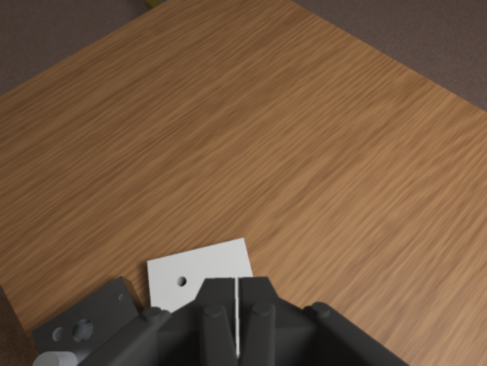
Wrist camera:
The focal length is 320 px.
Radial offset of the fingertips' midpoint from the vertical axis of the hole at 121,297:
186 millimeters
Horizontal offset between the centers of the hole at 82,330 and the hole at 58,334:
31 millimeters
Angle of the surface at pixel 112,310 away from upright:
90 deg
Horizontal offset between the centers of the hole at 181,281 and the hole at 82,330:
137 millimeters
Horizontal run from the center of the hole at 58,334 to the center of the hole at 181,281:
167 millimeters
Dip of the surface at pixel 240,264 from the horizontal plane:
0 deg
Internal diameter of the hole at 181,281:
14 millimeters
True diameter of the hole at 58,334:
16 millimeters
